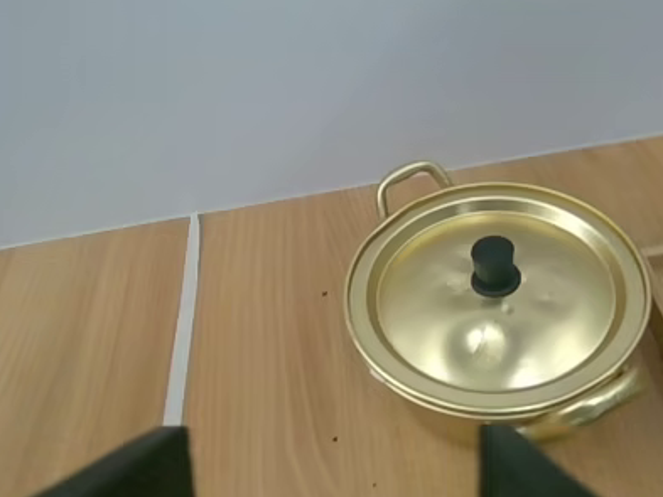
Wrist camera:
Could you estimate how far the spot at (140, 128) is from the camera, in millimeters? 520 mm, roughly.
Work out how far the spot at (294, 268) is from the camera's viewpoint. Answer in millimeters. Somewhere near 509 mm.
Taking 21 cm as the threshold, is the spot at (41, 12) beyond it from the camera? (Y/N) Y
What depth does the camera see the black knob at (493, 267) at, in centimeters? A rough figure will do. Estimated at 34 cm.
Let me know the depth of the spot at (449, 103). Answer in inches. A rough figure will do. About 20 in from the camera.
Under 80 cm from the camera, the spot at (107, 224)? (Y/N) Y
